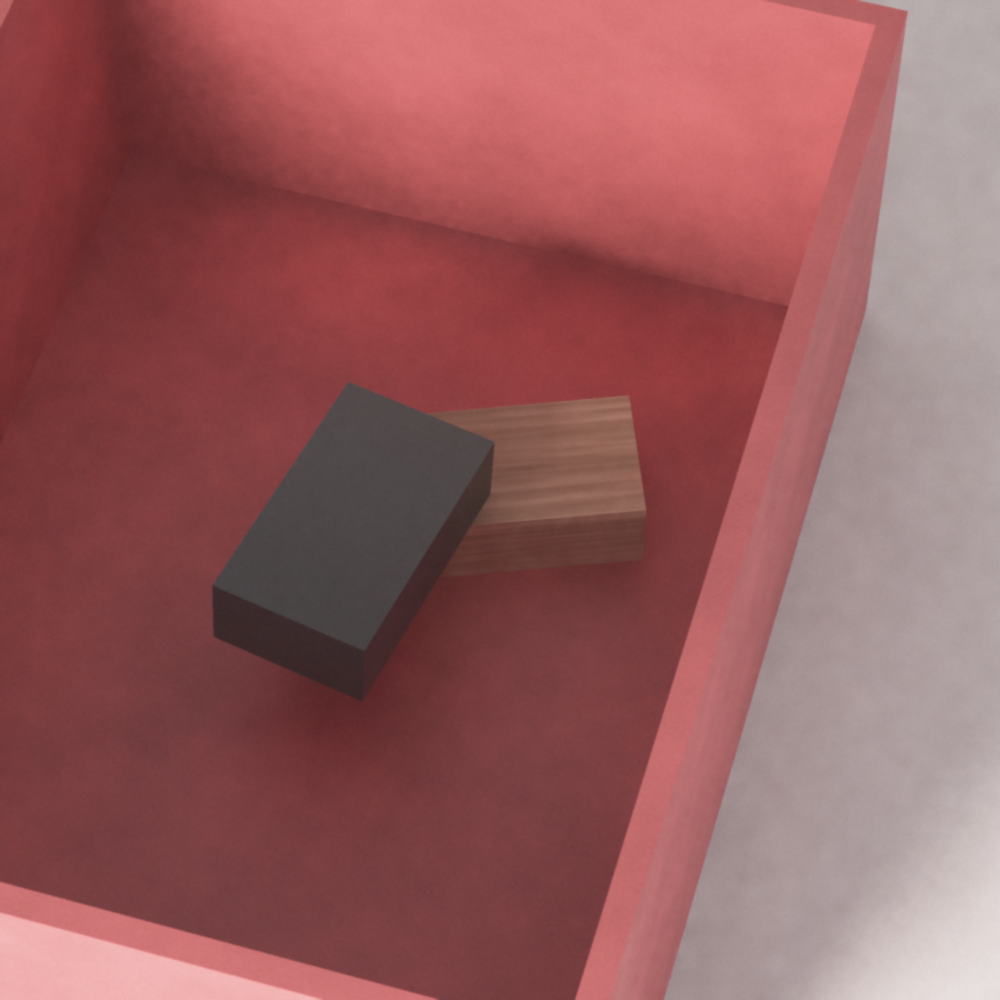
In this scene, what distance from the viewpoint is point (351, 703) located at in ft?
4.01

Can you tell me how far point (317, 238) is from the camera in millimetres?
1332

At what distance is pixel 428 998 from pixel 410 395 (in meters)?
0.36

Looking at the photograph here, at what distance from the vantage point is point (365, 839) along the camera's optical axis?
1192mm

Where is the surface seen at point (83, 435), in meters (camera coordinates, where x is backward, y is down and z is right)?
(-1.283, -0.024, -0.153)

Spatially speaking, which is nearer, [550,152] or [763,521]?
[763,521]

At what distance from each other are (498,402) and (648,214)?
0.09 metres

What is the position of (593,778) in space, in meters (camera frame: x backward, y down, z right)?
(-1.205, 0.096, 0.032)

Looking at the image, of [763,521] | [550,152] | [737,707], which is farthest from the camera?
[550,152]

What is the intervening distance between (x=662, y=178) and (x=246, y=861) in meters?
0.29

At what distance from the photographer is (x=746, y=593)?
1.10 metres

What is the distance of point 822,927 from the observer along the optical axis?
117.7 cm

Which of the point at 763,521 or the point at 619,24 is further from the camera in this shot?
the point at 619,24

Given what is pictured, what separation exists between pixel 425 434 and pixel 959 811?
0.738ft

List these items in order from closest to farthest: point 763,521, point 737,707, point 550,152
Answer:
point 763,521, point 737,707, point 550,152

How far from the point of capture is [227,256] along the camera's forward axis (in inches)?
52.27

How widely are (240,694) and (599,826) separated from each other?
0.445ft

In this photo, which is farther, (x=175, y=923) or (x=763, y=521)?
(x=175, y=923)

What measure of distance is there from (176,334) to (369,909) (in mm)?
251

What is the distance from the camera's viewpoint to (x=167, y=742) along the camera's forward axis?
1.21m

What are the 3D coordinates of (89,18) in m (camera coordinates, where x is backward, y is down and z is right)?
(-1.264, -0.174, -0.149)

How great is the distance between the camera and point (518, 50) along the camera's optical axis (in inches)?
48.63

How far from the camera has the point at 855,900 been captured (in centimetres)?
118.2
